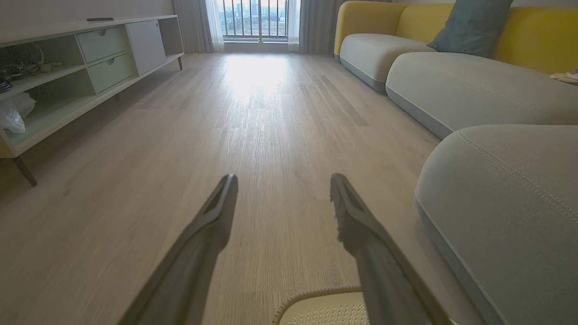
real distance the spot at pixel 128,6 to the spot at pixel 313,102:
1.76 metres
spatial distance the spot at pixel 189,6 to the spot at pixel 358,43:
2.12 metres
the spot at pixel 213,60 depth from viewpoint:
2.79 metres
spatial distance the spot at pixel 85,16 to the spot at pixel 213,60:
1.46 metres
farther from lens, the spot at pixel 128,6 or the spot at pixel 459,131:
the spot at pixel 128,6
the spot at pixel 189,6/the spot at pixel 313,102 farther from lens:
the spot at pixel 189,6
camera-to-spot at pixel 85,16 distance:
1.42 metres
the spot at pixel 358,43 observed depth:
2.12 metres
